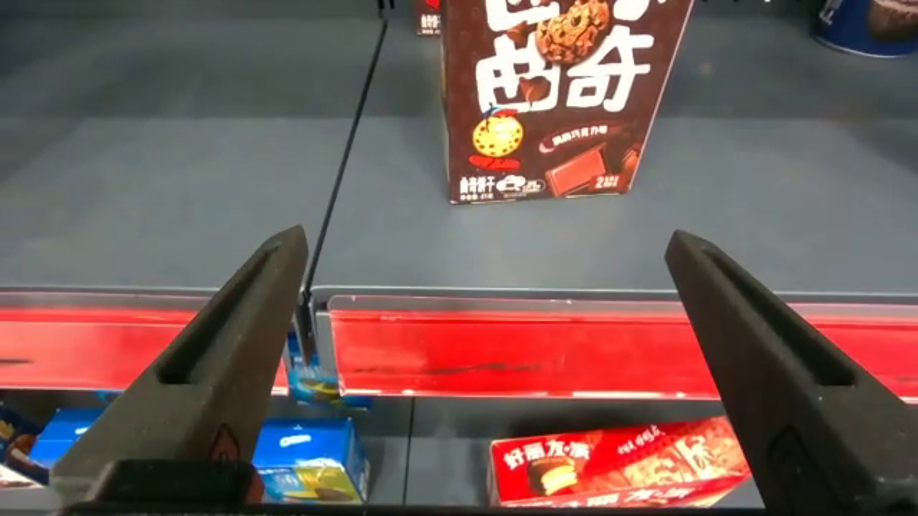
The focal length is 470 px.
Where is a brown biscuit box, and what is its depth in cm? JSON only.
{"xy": [555, 63], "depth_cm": 18.7}
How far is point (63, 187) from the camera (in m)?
0.251
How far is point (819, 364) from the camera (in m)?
0.080
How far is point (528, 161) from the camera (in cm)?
21.9
